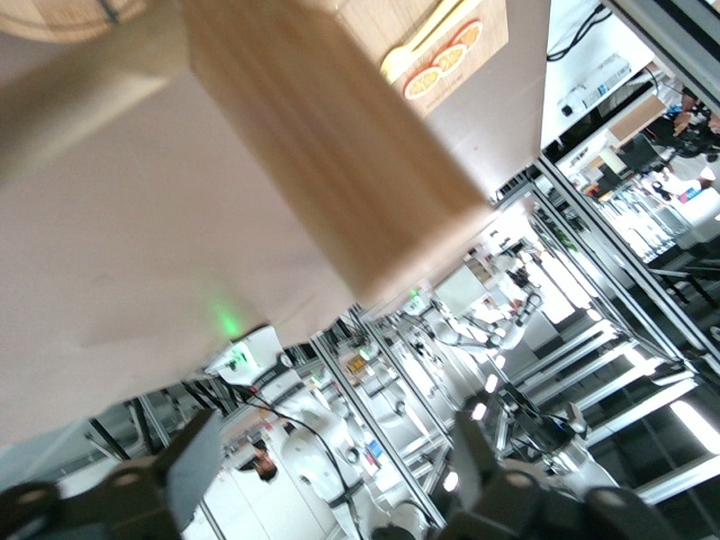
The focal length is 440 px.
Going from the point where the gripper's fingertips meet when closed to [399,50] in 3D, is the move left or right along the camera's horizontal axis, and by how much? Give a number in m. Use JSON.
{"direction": "right", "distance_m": 0.052}

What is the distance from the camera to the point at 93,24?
28.6 cm

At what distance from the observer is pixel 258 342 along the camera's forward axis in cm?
121.2

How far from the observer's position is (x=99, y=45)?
0.188 m

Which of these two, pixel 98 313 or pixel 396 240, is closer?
pixel 396 240

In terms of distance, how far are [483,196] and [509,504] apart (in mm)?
109

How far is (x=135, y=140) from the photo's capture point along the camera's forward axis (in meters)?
0.400

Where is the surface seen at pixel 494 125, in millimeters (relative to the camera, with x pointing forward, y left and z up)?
(1017, -306, 350)

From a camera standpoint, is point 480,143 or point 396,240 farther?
point 480,143

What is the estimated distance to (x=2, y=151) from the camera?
20.2 cm

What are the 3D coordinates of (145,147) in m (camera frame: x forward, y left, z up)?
(0.415, 0.209, 0.122)

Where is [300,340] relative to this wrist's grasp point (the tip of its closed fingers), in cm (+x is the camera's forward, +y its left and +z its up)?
(165.3, 25.0, -21.0)

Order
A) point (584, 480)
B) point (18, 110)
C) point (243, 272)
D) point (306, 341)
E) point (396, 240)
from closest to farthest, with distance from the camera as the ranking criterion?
point (396, 240), point (18, 110), point (243, 272), point (584, 480), point (306, 341)

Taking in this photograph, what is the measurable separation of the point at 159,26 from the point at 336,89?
0.298 feet

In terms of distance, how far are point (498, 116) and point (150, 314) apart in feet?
2.710

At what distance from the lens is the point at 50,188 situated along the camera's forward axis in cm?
38.5

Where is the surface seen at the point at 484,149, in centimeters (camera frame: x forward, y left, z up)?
(112.5, -31.2, 32.5)

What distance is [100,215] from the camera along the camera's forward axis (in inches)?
17.87

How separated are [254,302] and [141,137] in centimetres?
63.6

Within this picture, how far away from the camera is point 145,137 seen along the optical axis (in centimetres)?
40.5

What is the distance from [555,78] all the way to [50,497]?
45.58 inches

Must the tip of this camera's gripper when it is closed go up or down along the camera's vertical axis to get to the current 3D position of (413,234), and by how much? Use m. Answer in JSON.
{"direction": "up", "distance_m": 0.077}

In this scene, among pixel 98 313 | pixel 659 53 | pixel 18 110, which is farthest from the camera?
pixel 98 313

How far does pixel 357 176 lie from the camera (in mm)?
168

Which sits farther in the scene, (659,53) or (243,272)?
(243,272)

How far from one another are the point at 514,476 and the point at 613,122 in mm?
2602

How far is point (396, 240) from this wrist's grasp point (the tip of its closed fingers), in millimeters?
79
